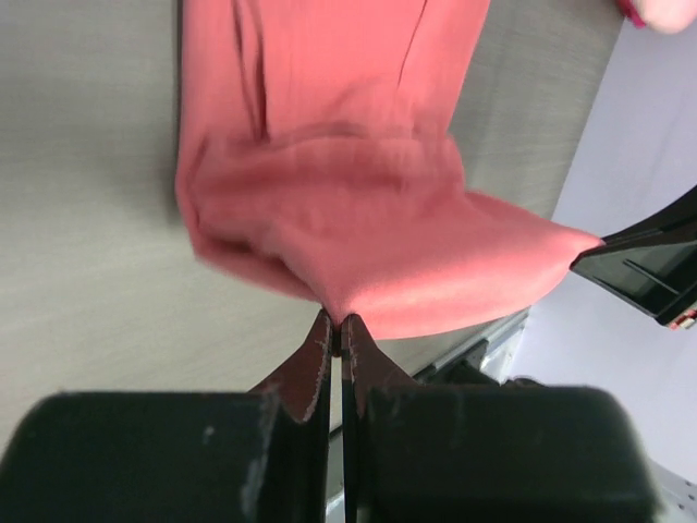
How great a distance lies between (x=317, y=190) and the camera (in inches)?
10.81

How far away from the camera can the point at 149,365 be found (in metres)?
0.248

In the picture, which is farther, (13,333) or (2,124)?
(13,333)

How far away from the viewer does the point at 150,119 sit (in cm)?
19.6

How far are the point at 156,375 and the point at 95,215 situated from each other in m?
0.107

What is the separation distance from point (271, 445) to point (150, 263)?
0.213 m

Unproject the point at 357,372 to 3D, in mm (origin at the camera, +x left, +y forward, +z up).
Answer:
(-2, 89, -23)

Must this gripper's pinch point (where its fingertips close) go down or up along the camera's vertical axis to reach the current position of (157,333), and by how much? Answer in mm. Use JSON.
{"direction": "down", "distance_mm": 22}

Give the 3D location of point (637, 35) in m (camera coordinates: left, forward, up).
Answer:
(-0.435, 0.639, 0.345)

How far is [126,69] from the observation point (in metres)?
0.181

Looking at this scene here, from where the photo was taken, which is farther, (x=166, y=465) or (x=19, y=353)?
(x=19, y=353)

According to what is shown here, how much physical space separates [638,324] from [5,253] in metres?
0.861

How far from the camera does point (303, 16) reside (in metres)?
0.227

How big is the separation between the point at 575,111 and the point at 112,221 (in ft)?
2.103

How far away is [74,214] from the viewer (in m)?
0.188

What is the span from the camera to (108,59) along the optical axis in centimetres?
17.5

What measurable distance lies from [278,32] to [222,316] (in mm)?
169

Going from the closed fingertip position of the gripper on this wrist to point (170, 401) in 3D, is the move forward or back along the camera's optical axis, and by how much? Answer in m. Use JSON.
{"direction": "back", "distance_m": 0.116}

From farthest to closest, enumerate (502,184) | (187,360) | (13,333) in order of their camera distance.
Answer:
(502,184), (187,360), (13,333)

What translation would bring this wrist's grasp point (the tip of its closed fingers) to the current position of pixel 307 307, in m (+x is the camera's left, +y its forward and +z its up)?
(0.029, 0.187, -0.016)

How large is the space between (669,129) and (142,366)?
0.771 m

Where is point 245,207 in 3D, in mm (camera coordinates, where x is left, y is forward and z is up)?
(57, 236, 31)

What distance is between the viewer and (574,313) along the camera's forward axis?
2.645 ft

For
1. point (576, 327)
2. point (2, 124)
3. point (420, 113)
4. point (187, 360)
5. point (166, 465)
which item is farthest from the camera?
point (576, 327)

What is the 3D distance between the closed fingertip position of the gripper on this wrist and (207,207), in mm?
114

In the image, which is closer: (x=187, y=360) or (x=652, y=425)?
(x=187, y=360)

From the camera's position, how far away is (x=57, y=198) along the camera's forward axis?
181 mm
